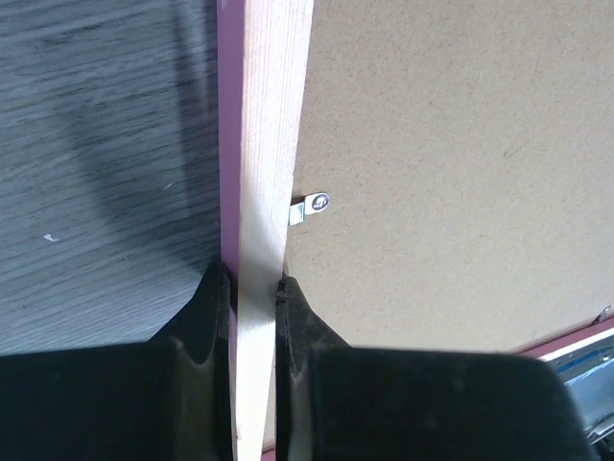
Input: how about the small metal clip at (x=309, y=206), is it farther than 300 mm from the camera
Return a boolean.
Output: false
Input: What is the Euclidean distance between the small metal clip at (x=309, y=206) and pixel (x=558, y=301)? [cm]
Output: roughly 24 cm
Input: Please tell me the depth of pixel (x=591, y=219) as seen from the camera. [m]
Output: roughly 0.25 m
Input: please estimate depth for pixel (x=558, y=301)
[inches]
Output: roughly 12 in
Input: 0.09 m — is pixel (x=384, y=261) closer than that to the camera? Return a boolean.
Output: false
